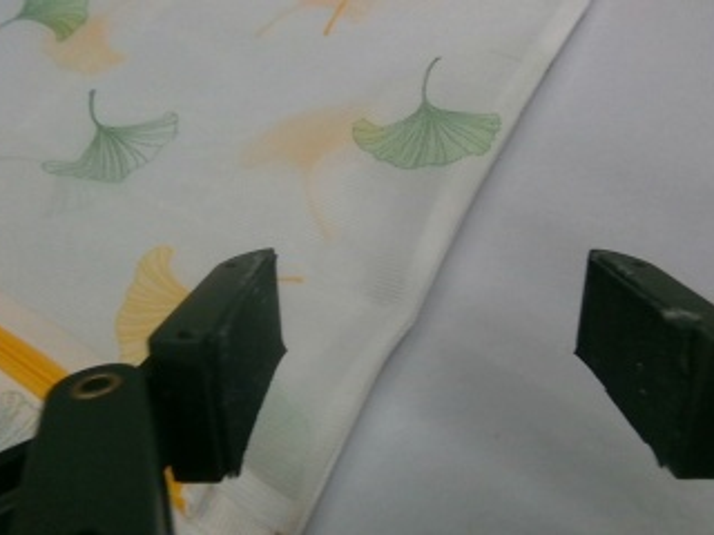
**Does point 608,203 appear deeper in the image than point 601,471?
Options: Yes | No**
Yes

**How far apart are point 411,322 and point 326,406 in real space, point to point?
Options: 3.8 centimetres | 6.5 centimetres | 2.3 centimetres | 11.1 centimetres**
3.8 centimetres

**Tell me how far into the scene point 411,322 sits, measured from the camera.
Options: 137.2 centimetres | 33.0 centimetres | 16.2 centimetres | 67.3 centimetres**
16.2 centimetres

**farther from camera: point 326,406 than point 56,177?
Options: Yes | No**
No

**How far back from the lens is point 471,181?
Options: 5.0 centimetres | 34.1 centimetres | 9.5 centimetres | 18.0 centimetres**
18.0 centimetres

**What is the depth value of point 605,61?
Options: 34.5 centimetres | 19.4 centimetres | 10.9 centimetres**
19.4 centimetres

